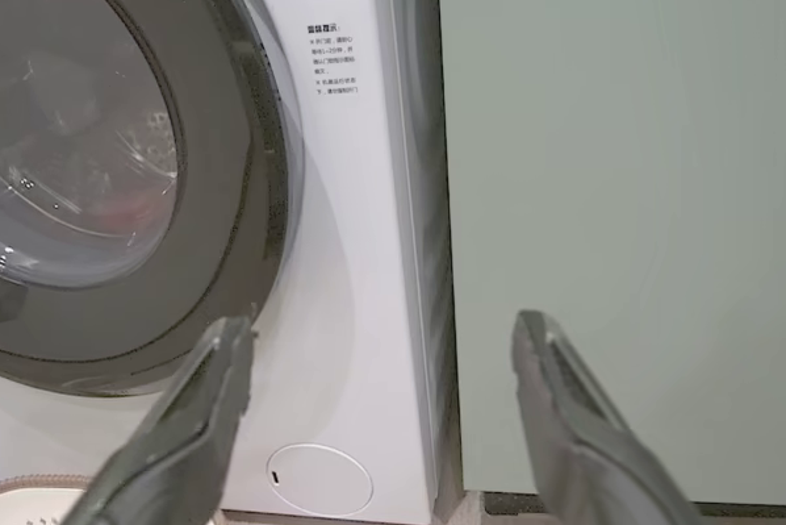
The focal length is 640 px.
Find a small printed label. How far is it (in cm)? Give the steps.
Position in the image: (327, 40)
Endpoints: (328, 22), (338, 95)
Span in the image = sqrt((338 - 328)^2 + (95 - 22)^2) = 74 px
True span ≈ 4.9 cm
Depth = focal length * true span / span in the image = 640 * 4.9 / 74 = 42.4 cm
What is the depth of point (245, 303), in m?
0.512
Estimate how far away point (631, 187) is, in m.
0.456
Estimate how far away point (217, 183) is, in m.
0.476
